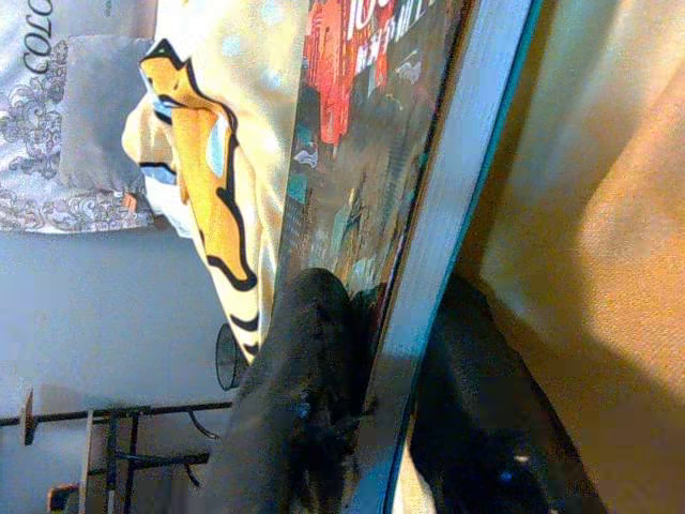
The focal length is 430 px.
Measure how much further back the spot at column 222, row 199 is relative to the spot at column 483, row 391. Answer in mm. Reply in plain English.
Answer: Around 188 mm deeper.
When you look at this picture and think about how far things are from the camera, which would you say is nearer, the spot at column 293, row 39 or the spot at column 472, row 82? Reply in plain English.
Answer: It's the spot at column 472, row 82.
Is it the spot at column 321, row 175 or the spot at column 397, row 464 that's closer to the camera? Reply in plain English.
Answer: The spot at column 397, row 464 is nearer the lens.
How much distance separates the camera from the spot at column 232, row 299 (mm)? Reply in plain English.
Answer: Close to 244 mm.
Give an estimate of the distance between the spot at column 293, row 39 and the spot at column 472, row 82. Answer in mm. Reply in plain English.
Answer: Somewhere around 159 mm.
